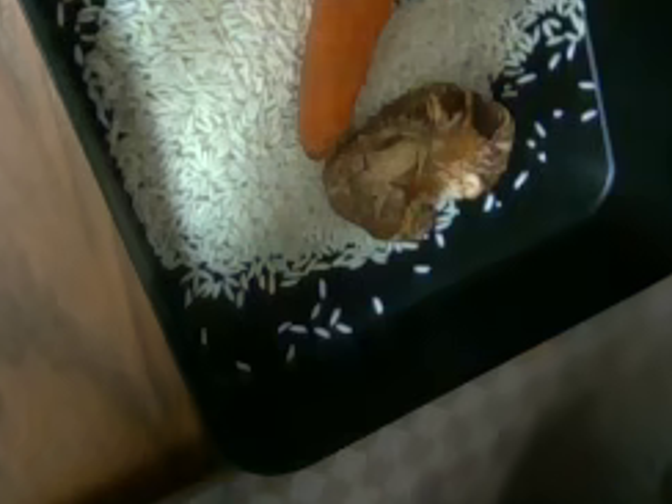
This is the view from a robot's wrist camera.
<question>Of pixel (552, 172) and pixel (64, 97), which has the smaller depth?</question>
<answer>pixel (64, 97)</answer>
<question>So how far is pixel (552, 172) from pixel (246, 183) in metres?</question>
<answer>0.116</answer>
<question>In this photo, does pixel (246, 183) lie less than 0.15 meters from the point the shot was taken from?</question>
<answer>Nope</answer>
<question>From where this photo was taken, how far away is pixel (576, 117) in metres?</question>
<answer>0.326</answer>
<question>Verify: pixel (213, 254) has smaller depth from the camera than pixel (588, 210).</question>
<answer>Yep</answer>
<question>Quick sanity check: pixel (309, 298) more than 0.22 meters out from the camera?</question>
<answer>Yep</answer>
